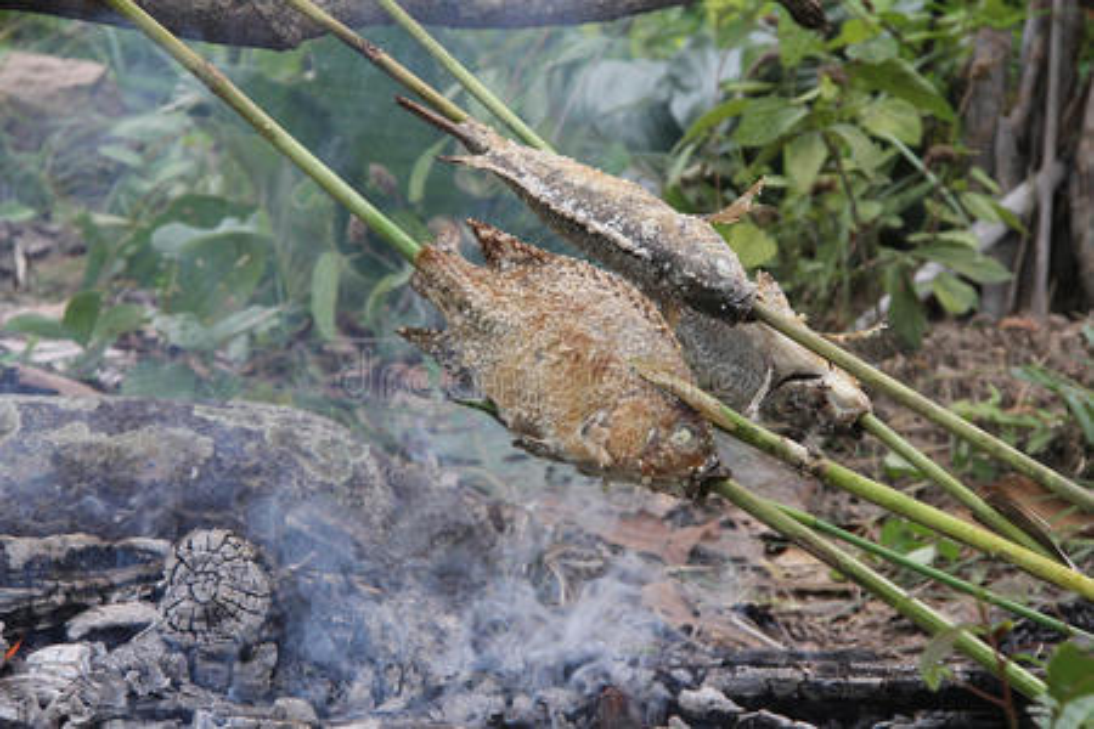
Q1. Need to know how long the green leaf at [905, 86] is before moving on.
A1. ~0.3 ft

